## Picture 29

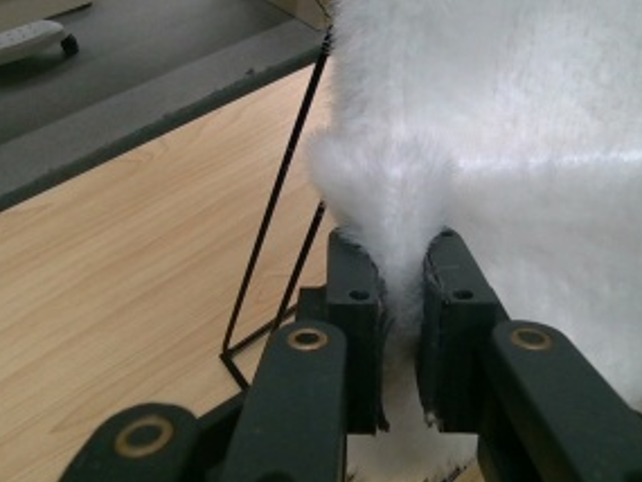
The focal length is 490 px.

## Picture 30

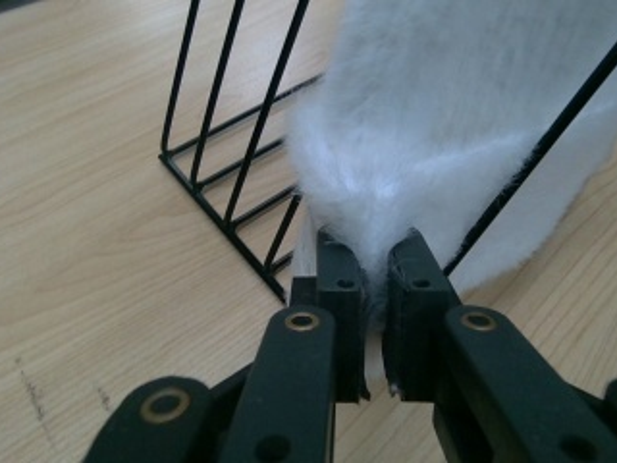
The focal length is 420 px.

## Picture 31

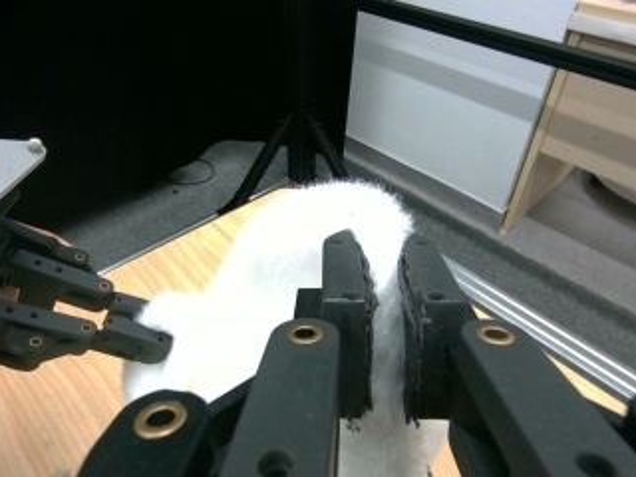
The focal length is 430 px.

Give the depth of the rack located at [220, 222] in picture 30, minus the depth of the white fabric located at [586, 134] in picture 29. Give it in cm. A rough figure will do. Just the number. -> 11
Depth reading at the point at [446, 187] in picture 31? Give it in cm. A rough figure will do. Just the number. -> 156
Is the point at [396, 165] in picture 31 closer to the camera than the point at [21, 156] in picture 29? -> No.
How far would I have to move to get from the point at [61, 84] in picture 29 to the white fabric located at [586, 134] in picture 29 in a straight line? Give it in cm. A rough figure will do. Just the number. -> 169
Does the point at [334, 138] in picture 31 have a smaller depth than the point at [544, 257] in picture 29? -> No.
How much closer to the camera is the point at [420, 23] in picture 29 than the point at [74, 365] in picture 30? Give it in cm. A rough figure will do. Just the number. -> 8
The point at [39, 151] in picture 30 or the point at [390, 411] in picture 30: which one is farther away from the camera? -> point at [39, 151] in picture 30
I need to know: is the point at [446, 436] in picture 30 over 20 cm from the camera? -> No.
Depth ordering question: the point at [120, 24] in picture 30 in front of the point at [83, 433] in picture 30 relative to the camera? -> No.
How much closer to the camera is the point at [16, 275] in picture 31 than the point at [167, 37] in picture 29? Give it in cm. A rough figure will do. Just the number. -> 142
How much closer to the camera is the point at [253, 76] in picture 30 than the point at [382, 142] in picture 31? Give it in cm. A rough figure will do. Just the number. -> 142
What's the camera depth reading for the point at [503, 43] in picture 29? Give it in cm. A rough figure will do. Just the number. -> 10
